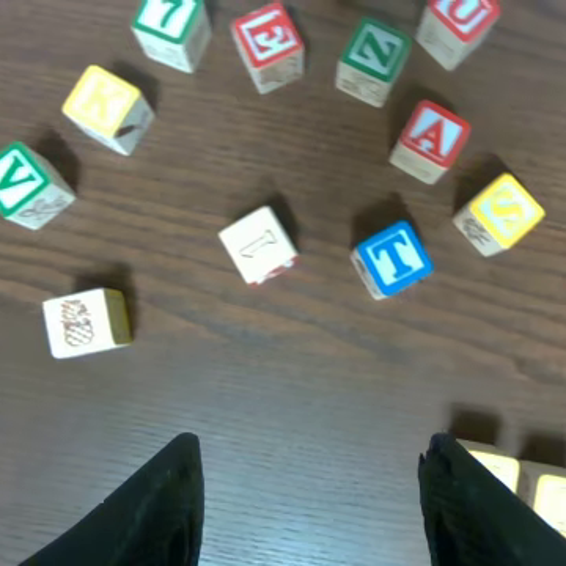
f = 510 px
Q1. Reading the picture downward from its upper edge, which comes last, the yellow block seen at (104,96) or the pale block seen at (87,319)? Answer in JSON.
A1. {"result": "the pale block"}

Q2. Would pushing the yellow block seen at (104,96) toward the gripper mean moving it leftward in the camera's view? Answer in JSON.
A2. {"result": "no"}

